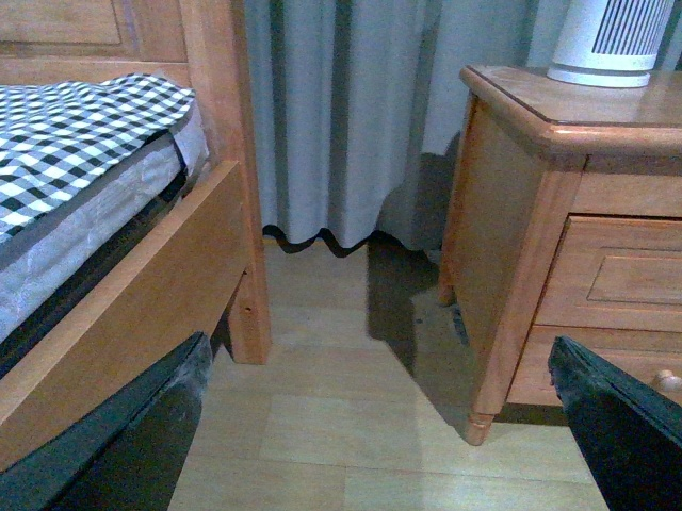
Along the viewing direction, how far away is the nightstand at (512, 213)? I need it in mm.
485 mm
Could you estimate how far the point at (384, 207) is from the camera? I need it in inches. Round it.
42 in
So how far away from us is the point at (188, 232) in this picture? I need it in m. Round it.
0.41 m
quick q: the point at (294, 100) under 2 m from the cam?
yes
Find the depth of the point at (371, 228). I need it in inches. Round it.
43 in
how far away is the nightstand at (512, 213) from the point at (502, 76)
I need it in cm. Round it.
27 cm
